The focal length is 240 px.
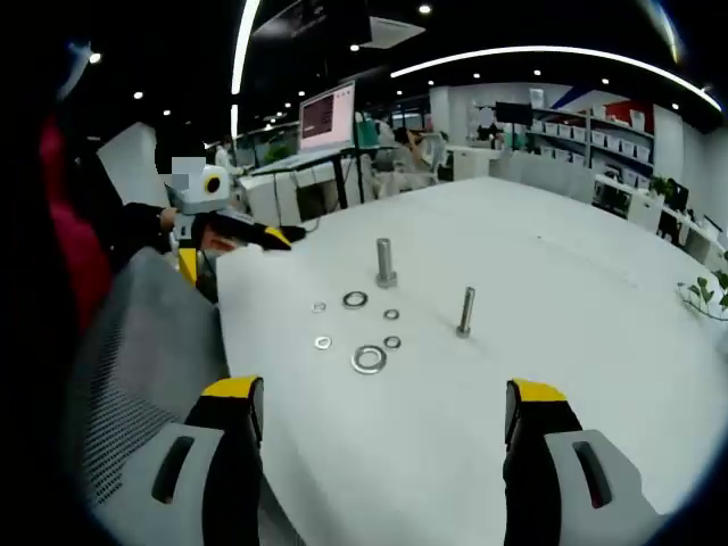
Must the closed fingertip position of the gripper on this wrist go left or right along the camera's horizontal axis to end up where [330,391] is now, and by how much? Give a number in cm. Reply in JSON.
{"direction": "left", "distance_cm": 4.4}

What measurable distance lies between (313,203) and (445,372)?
2203 millimetres

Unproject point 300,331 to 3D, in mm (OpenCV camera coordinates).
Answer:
(-88, 65, 280)

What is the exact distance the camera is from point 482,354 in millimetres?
221

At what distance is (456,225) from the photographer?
0.509 m

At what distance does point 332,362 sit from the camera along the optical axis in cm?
23.7

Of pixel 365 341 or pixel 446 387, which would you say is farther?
pixel 365 341

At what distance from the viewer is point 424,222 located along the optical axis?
54.0 centimetres

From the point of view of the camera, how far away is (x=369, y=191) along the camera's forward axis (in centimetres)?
241.3

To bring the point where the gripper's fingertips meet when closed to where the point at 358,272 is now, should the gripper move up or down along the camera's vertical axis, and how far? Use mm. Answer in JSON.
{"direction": "up", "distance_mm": 70}

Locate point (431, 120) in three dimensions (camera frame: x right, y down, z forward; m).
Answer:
(1.213, -3.258, 4.102)

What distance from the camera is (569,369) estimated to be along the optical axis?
17.6 cm

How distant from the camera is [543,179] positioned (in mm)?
841

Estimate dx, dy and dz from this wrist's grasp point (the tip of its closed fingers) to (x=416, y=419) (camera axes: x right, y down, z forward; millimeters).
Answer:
(33, 56, 49)

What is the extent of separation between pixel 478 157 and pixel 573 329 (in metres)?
3.199

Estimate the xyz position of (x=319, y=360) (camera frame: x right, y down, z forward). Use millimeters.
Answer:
(-57, 87, 241)

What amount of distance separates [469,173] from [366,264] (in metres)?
3.107

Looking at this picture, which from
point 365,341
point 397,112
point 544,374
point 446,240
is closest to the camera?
point 544,374

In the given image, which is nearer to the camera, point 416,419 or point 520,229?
point 416,419

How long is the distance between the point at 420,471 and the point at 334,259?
0.356m

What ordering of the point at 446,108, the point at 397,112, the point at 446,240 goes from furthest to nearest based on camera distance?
the point at 397,112 → the point at 446,108 → the point at 446,240

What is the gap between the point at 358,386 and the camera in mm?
210

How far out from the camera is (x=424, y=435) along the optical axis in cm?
16.1

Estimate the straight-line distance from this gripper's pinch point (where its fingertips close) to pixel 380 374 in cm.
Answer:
9.9

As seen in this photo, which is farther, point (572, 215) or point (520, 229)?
point (572, 215)

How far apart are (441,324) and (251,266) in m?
0.377

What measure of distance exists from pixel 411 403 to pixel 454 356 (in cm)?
6.8
